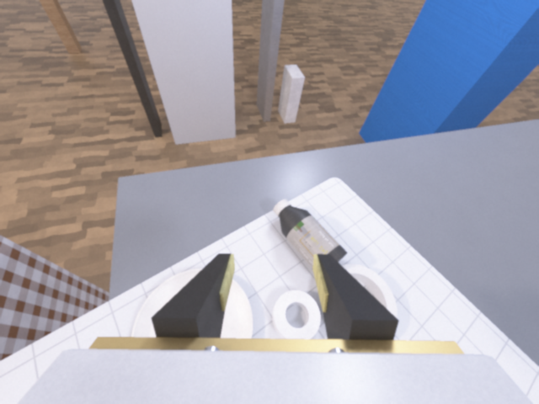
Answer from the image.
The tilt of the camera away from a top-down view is 35 deg.
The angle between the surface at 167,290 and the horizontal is 31 deg.
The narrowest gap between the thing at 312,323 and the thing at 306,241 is 0.030 m.
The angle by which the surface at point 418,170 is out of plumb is 90 deg.
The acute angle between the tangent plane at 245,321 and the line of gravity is 57 deg.
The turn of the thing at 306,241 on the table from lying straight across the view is 52 deg.
